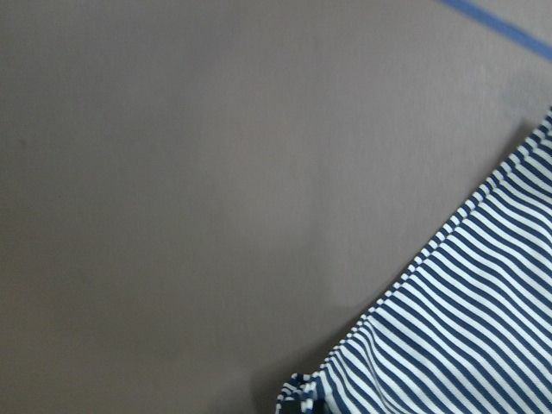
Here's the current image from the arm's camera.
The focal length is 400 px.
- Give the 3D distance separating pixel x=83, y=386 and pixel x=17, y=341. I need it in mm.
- approx. 37 millimeters
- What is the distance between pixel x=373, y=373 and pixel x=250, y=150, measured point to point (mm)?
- approx. 127 millimeters
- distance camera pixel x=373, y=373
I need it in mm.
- approx. 196 millimeters
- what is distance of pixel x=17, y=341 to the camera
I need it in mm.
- approx. 183 millimeters
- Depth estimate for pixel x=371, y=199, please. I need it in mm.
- approx. 212 millimeters
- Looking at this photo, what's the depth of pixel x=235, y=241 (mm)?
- approx. 201 millimeters
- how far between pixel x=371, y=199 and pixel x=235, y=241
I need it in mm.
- approx. 74 millimeters
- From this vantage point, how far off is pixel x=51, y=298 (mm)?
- approx. 188 millimeters
